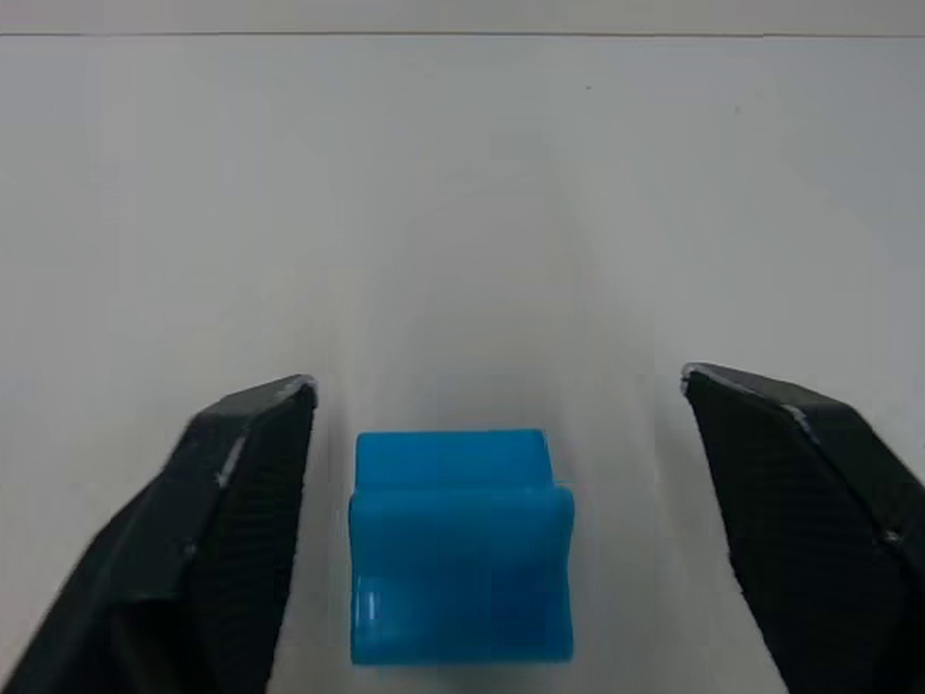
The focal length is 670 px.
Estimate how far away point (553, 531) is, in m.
0.09
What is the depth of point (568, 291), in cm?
15.5
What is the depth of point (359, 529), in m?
0.09
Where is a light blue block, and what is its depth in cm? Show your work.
Position in the image: (461, 546)
Edges: (460, 432), (463, 665)
Span in pixels = sqrt((463 - 460)**2 + (665 - 432)**2) = 233 px
True span ~ 3.2 cm
Depth = focal length * true span / span in pixels = 670 * 3.2 / 233 = 9.2 cm
